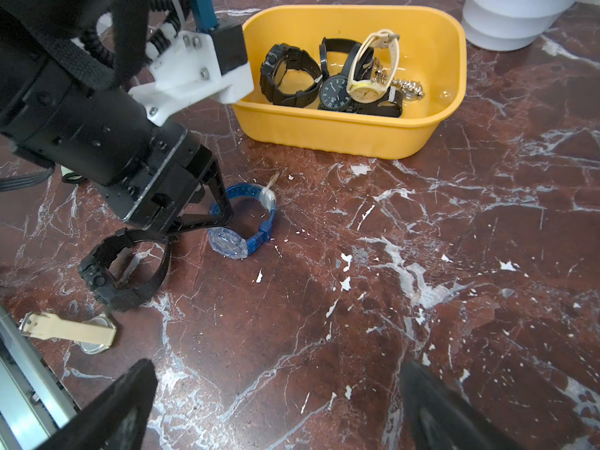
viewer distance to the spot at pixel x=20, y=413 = 8.2 inches
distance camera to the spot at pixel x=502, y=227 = 10.3 inches
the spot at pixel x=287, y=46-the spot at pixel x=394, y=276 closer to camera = The spot at pixel x=394, y=276
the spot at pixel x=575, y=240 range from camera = 10.0 inches
